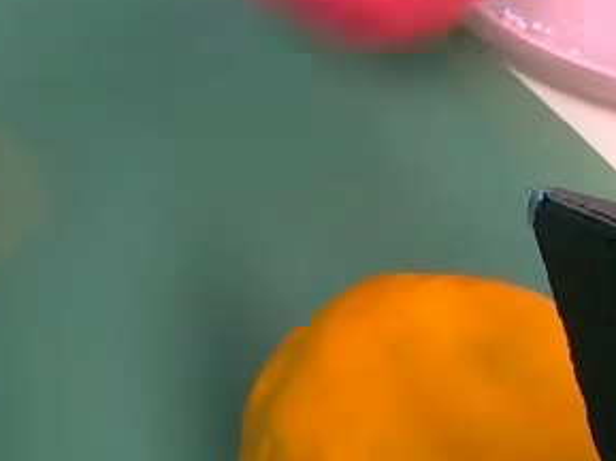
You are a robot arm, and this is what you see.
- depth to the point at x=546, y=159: 23.8 cm.
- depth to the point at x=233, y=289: 20.3 cm.
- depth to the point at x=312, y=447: 13.5 cm.
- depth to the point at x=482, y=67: 25.3 cm.
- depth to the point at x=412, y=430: 13.6 cm.
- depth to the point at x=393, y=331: 14.4 cm.
